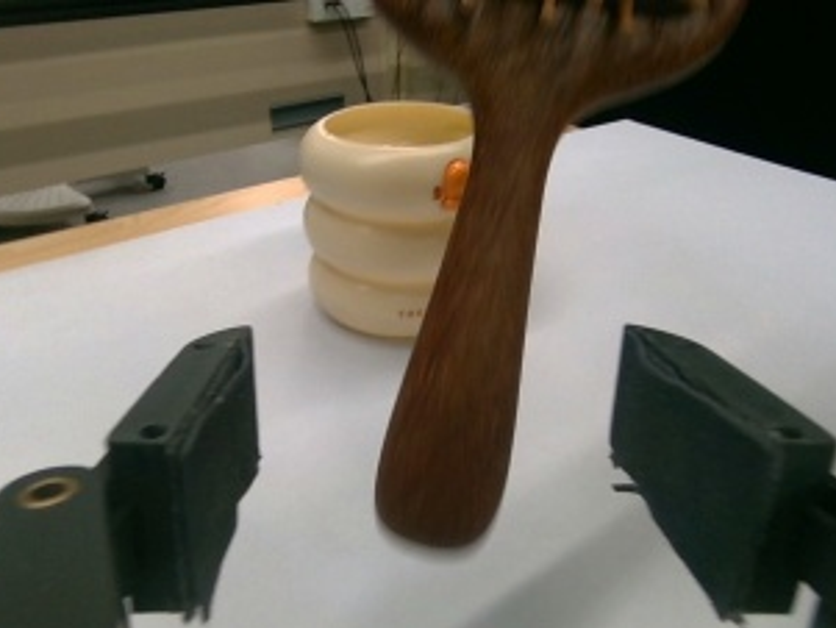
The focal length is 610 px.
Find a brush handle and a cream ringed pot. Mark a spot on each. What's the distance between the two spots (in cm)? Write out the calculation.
Brush handle: at (451, 423), depth ~ 13.2 cm
Cream ringed pot: at (387, 151), depth ~ 26.2 cm
Offset across the image ~ 10.0 cm
Depth offset = 26.2 - 13.2 = 13.0 cm
Total distance = sqrt(offset across the image**2 + depth offset**2) = sqrt(10.0**2 + 13.0**2) = 16.4 cm
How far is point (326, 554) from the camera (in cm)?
21.1
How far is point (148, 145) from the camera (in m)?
1.389
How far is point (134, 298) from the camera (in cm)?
35.5
